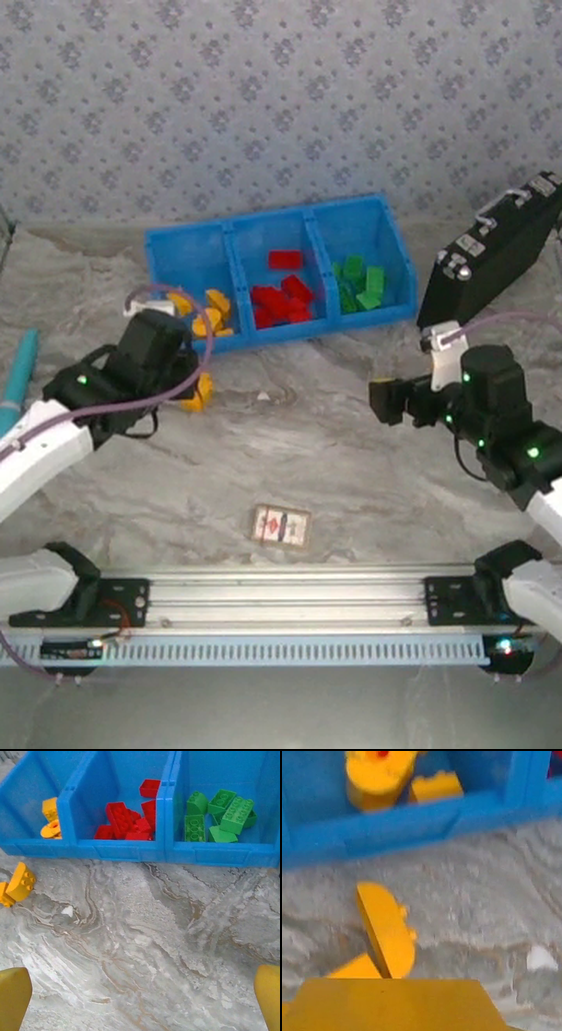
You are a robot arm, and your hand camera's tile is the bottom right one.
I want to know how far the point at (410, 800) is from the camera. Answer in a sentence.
That's 292mm.

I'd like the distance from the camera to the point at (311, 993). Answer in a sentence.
The camera is 82mm from the point at (311, 993).

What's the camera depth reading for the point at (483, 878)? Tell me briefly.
Roughly 311mm.

